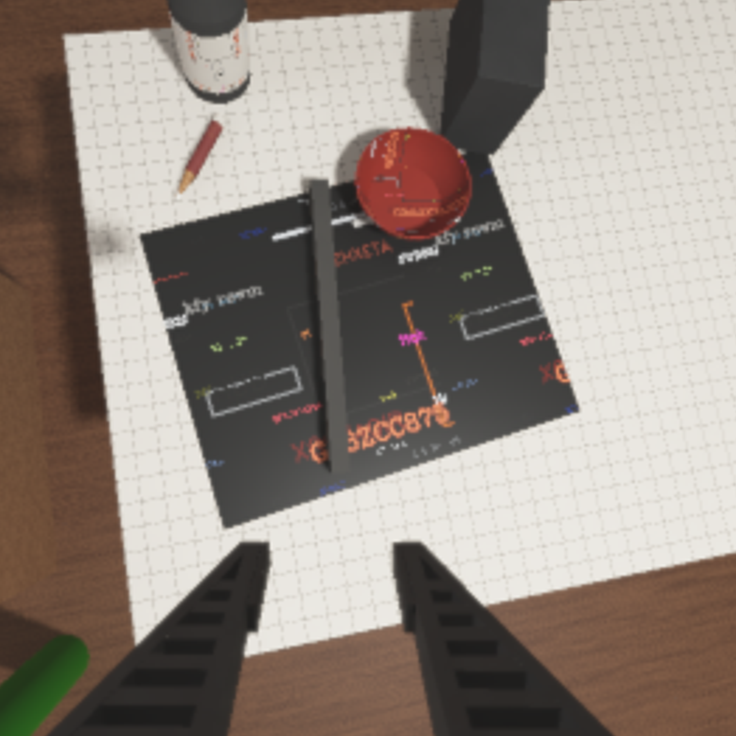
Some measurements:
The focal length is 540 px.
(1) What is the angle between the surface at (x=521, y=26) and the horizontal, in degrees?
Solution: 0 degrees
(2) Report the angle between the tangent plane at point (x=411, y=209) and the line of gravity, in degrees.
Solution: 90 degrees
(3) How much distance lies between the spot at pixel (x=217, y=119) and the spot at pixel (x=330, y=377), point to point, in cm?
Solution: 24.6 cm
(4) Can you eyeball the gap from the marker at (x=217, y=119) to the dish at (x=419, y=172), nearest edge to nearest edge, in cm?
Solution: 12.5 cm
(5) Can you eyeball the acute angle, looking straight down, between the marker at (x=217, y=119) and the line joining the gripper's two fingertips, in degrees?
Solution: 65 degrees
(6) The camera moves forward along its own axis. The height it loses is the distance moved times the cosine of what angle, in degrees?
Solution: 13 degrees
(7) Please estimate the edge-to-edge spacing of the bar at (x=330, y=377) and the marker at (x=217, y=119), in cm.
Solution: 9.1 cm
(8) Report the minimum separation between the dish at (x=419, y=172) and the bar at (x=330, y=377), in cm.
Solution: 2.3 cm
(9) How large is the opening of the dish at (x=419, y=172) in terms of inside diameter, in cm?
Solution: 9.6 cm
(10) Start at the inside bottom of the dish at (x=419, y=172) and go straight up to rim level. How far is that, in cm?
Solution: 3.3 cm
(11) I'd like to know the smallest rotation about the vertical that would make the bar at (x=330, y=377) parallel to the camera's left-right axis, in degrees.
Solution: 85 degrees
